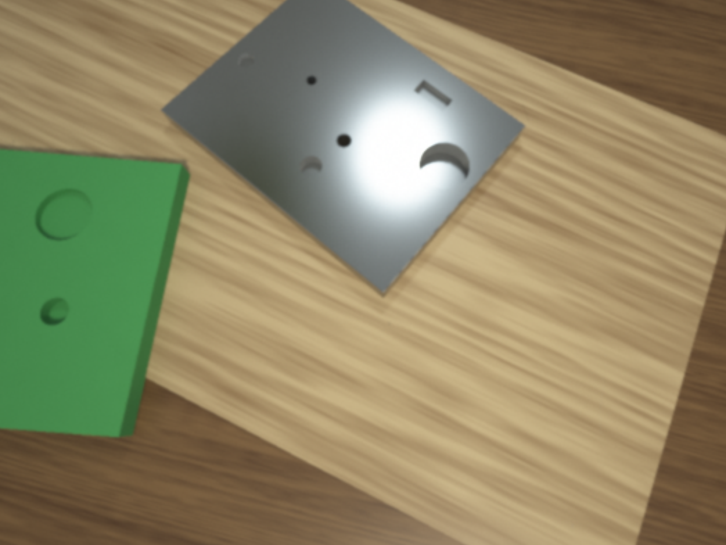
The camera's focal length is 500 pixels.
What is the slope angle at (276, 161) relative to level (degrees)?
0
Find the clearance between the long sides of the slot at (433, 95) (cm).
1
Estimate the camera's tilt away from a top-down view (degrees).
15
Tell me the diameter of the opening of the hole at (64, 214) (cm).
3
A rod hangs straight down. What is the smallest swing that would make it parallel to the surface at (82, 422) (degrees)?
90
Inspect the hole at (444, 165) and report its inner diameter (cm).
3
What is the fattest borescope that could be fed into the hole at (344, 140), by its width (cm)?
1
